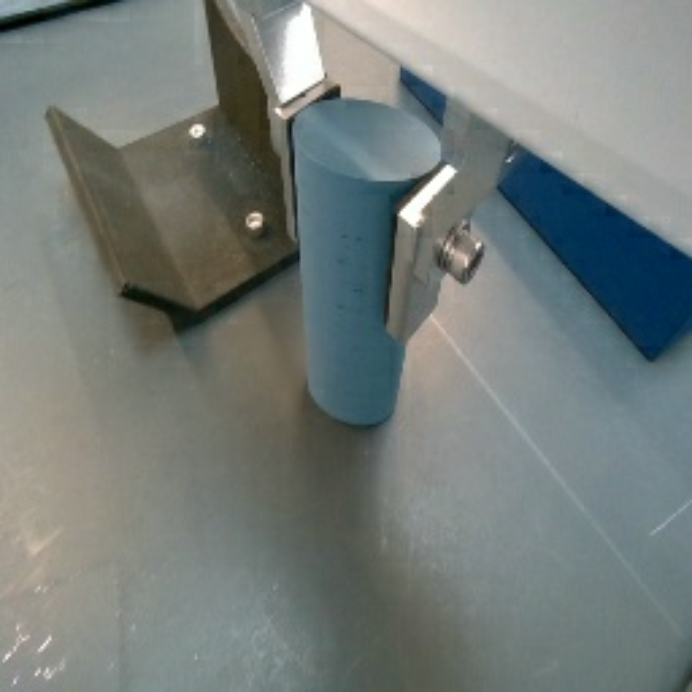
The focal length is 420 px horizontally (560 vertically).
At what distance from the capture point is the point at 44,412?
18.8 cm

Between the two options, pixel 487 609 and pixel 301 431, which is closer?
pixel 487 609

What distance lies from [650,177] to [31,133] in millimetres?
341

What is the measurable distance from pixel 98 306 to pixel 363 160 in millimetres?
164

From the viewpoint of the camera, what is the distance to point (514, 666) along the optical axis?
15.0cm

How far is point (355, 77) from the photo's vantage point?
32.3 centimetres

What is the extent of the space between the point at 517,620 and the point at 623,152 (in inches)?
5.51

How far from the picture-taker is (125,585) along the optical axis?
15.8cm

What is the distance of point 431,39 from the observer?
7.8 centimetres

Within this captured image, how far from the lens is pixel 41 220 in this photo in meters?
0.241

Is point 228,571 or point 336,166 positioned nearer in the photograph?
point 336,166

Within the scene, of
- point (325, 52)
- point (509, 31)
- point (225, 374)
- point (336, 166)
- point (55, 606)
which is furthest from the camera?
point (325, 52)

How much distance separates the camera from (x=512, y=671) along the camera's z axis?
5.90 inches

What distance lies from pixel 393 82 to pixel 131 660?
0.315 m

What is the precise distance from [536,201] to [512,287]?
47 mm

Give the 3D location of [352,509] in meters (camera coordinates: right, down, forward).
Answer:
(0.006, 0.051, 0.174)

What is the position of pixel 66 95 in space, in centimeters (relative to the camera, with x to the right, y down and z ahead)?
(-19.4, -13.4, 29.8)

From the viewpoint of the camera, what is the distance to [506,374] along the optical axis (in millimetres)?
207

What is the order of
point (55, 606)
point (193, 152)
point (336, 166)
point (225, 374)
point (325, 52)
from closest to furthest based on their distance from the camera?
point (336, 166)
point (55, 606)
point (225, 374)
point (193, 152)
point (325, 52)

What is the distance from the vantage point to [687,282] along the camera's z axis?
18.7 centimetres

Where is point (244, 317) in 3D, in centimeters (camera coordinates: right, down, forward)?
(-4.8, -1.1, 21.6)

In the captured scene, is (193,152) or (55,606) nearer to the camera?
(55,606)

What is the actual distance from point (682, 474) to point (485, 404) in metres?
0.088
